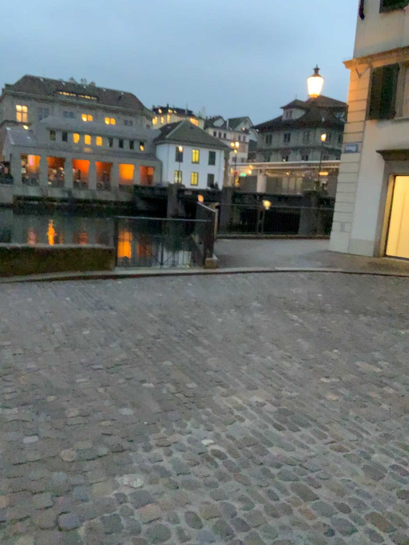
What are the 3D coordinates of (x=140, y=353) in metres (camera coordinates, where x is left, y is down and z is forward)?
(0.56, 0.77, 4.03)

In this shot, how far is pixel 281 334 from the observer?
4.94 metres

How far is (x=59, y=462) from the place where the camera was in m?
2.28

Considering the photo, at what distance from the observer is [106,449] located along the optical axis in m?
2.42

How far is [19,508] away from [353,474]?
62.1 inches

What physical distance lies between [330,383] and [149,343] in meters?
1.72

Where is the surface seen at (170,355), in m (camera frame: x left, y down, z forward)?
(0.29, 0.79, 4.02)

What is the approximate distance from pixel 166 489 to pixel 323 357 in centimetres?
244

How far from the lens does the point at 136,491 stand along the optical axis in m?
2.06

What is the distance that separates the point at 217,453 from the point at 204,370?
4.23ft

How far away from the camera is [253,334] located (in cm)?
488

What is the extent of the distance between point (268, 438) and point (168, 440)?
573 mm

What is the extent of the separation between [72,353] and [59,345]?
0.94ft

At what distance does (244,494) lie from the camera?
2096 millimetres

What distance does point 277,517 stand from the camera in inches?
76.7

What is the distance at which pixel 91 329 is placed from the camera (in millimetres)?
4707

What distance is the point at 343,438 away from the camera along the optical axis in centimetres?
265

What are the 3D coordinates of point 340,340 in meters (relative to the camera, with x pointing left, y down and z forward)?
(-1.45, 0.78, 4.81)
